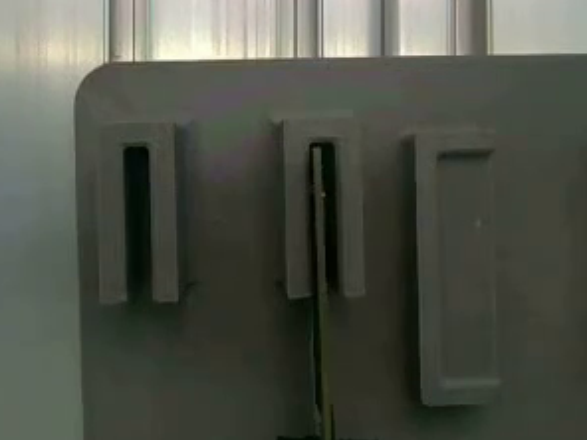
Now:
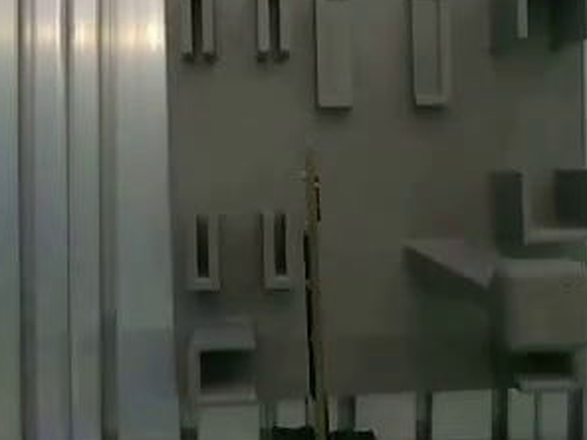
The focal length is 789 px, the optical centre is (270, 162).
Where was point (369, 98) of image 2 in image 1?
[526, 367]
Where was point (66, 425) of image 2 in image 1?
out of view
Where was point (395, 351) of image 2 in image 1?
out of view
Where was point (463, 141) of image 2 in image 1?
out of view
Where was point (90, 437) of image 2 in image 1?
out of view
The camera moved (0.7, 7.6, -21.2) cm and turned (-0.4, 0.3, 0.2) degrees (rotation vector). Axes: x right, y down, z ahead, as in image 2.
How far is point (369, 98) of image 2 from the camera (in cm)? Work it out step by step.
Same point in image 1: (526, 367)
Lens distortion: small
With the camera's turn undone = (526, 367) rotated by (0.4, -0.3, -0.2) degrees = (522, 360)
Shift in y = 360 - 98 = 262 px
Pixels from centre = 360 - 162 = 198 px
Depth = (focal length * move down - pixels from centre * move ahead) / shift = (789 * 7.6 - 198 * (-21.2)) / 262 = (5996.4 - (-4197.6)) / 262 = 10194 / 262 = 38.9 cm
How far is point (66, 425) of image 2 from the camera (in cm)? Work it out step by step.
Same point in image 1: out of view, so can't triangulate
Estimated depth: about 39.2 cm
